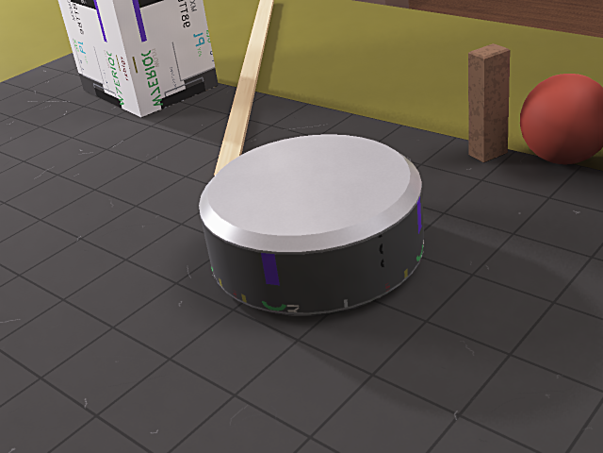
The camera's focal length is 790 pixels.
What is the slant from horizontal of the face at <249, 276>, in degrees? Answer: 90
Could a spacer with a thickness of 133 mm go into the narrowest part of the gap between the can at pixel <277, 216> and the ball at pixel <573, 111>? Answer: No.
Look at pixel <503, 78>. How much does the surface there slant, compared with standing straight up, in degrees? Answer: 0
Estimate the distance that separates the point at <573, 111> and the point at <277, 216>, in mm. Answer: 140
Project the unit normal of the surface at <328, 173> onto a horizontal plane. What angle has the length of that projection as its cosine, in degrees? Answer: 90
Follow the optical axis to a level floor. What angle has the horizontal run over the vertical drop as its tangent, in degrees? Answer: 58
